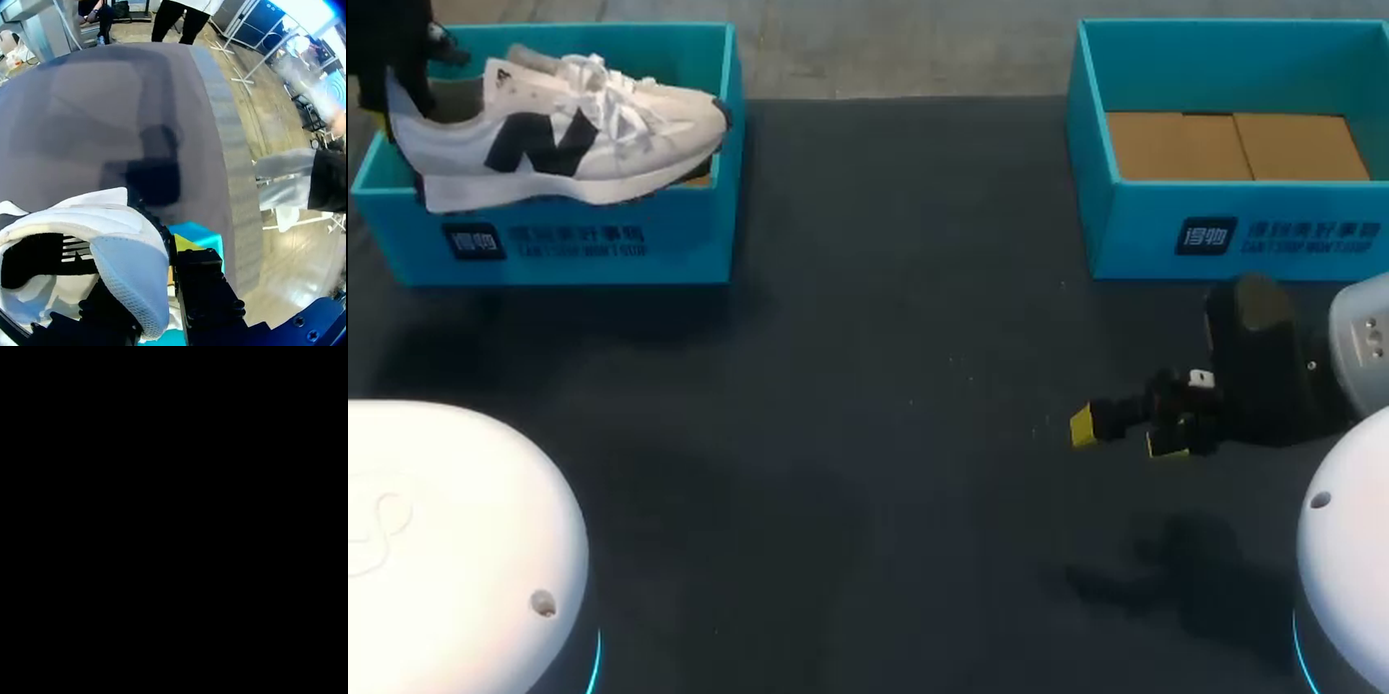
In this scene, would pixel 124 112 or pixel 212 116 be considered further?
pixel 212 116

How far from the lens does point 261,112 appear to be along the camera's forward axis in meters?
1.568

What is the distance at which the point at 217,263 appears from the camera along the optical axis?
2.97 inches

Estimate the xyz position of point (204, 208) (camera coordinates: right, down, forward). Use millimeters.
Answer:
(82, 90, 374)

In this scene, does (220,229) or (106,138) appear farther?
(220,229)

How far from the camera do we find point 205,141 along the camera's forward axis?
40.3 centimetres

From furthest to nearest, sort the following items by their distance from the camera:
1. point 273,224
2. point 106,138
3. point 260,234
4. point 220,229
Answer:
point 273,224, point 260,234, point 220,229, point 106,138

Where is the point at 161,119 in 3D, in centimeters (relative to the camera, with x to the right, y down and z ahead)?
(-2.8, -14.1, 38.1)

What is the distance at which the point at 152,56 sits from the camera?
414 mm

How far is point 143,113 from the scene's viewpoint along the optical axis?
1.219 ft

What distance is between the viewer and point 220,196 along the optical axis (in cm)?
39.0

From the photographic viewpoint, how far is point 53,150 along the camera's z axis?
0.299 metres

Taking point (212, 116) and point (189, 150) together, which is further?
point (212, 116)

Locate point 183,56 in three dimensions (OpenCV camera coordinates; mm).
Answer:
(47, -434, 447)

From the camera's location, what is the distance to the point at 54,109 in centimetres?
31.1

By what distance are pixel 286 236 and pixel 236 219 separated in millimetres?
1782

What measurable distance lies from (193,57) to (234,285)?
0.817 m

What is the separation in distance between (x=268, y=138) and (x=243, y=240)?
5.199 ft

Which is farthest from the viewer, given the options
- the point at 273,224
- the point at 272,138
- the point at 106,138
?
the point at 272,138

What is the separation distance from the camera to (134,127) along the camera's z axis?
36.1 centimetres

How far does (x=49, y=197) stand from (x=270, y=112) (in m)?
2.297

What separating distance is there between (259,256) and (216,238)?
0.332 meters

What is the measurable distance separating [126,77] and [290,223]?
4.502 feet
